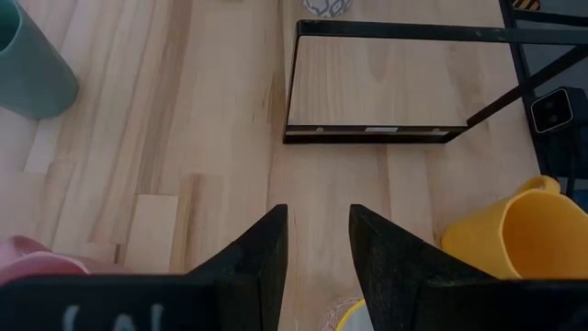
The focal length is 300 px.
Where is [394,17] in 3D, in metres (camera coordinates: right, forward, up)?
(0.121, 0.362, 0.186)

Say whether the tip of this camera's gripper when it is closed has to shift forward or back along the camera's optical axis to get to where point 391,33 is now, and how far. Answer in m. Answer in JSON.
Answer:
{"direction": "forward", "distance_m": 0.069}

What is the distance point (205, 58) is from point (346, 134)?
0.657 feet

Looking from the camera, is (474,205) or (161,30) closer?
(474,205)

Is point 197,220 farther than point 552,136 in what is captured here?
No

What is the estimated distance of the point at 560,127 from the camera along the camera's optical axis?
13.54 inches

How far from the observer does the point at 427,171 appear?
0.352 metres

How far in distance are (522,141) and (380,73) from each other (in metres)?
0.212

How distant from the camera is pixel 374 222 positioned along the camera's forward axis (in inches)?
3.42

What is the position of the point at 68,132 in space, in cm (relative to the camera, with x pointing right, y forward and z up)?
(-25.0, 32.3, 3.9)

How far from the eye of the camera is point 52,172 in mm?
309

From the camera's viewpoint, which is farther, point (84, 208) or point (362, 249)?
point (84, 208)

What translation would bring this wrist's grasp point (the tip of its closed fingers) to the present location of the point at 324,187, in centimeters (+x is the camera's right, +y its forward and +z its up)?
(2.2, 22.4, -0.2)

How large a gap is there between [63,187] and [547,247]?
476mm

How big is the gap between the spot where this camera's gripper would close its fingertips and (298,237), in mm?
212

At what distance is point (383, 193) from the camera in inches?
13.31

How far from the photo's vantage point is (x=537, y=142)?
37.2cm

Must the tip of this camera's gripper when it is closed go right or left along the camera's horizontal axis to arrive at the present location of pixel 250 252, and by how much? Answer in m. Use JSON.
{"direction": "left", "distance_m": 0.021}

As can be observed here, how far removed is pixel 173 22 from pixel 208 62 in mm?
76

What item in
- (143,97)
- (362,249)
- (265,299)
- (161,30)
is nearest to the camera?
(265,299)

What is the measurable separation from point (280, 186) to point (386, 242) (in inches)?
10.13

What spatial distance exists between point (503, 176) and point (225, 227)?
1.099ft

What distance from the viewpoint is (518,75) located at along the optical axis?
409 millimetres

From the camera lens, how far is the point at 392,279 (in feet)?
0.233

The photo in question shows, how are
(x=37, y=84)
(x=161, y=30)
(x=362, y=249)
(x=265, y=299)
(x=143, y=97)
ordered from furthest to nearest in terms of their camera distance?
1. (x=161, y=30)
2. (x=143, y=97)
3. (x=37, y=84)
4. (x=362, y=249)
5. (x=265, y=299)

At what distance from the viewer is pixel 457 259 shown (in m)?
0.066

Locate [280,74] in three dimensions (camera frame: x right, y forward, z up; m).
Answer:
(-0.019, 0.373, 0.117)
